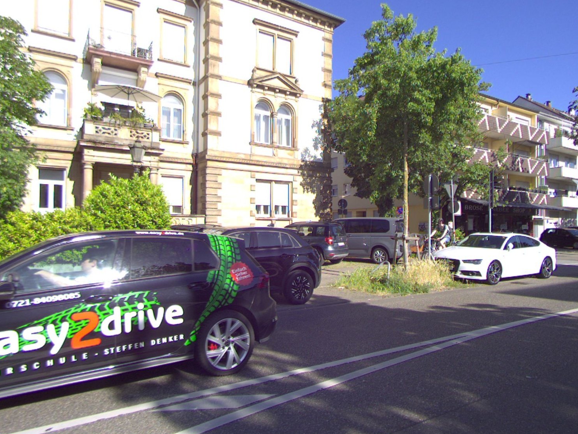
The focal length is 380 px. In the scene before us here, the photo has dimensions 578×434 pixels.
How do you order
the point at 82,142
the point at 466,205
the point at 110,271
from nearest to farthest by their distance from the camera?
the point at 110,271
the point at 82,142
the point at 466,205

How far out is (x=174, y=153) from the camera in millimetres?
18861

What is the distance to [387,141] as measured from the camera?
11474 mm

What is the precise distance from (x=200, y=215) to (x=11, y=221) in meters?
9.13

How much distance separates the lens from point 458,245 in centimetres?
1177

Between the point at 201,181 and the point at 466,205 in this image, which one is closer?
the point at 201,181

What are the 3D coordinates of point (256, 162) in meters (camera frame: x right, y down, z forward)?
(-1.69, -2.66, 19.66)

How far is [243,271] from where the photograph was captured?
164 inches

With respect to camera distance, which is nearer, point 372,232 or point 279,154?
point 372,232

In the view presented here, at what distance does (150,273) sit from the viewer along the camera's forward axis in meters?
3.80

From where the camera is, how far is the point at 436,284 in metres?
10.1

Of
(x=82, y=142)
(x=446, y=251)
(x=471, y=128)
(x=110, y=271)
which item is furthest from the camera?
(x=82, y=142)

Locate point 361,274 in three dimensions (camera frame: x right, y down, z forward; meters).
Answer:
(1.89, 1.44, 10.22)

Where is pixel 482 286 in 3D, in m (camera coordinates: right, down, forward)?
(4.90, 1.70, 10.06)

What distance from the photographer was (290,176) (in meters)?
20.8

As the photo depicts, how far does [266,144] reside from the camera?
1999 centimetres

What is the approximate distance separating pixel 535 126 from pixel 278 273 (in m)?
38.5

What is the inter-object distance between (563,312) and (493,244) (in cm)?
512

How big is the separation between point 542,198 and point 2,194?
3967 centimetres

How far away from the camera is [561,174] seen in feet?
128

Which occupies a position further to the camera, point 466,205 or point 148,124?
point 466,205

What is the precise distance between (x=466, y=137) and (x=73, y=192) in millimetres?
23659

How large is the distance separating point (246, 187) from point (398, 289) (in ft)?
37.9
